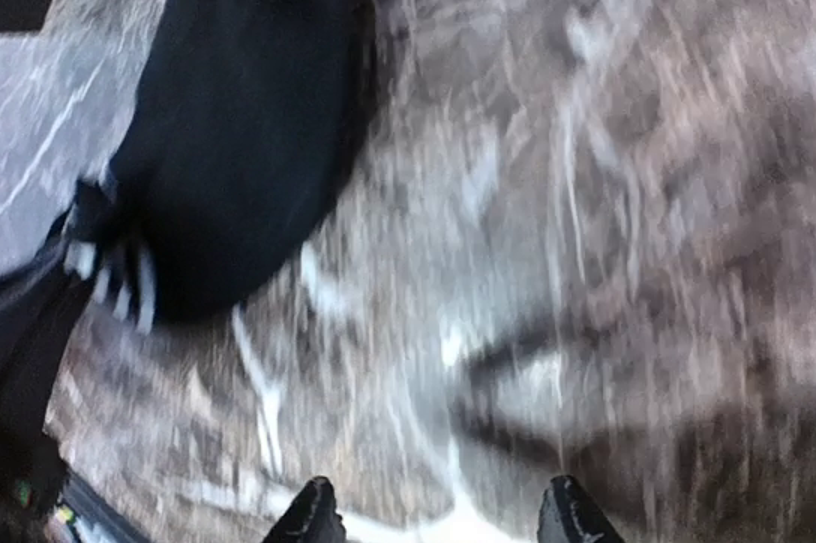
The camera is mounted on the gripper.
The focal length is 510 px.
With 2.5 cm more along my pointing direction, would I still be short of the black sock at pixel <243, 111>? yes
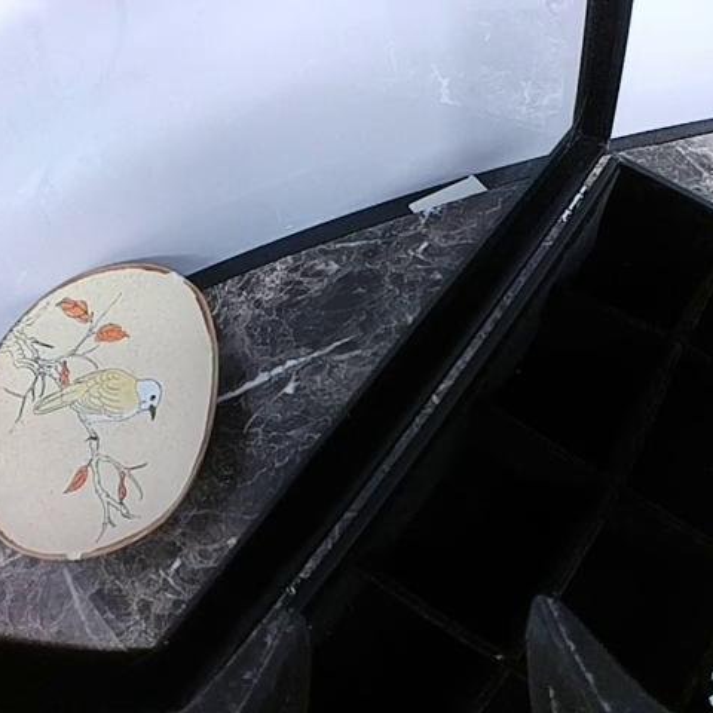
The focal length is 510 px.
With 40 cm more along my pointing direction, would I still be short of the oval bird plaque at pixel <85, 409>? no
